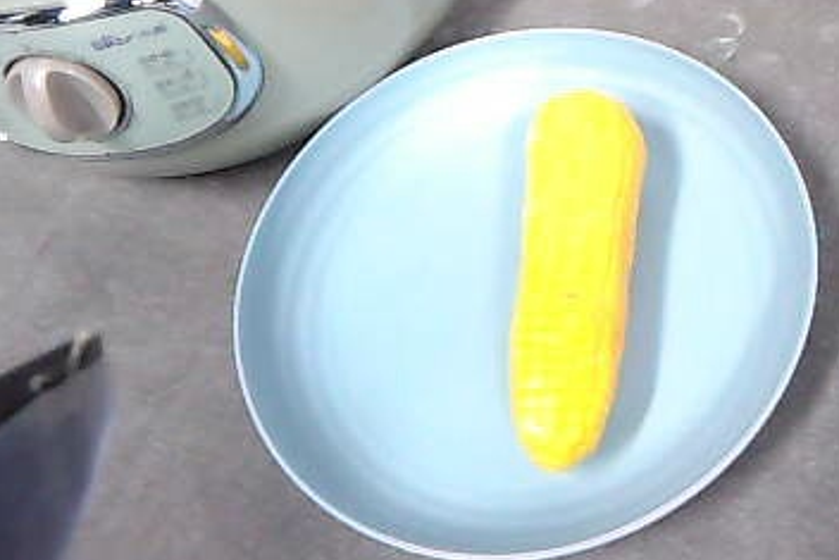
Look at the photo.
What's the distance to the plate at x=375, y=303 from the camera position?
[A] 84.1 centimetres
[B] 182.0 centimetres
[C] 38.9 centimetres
[C] 38.9 centimetres
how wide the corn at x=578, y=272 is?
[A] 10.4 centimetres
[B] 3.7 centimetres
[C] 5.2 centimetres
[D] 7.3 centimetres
[B] 3.7 centimetres
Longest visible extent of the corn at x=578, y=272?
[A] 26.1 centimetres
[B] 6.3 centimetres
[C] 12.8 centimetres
[C] 12.8 centimetres
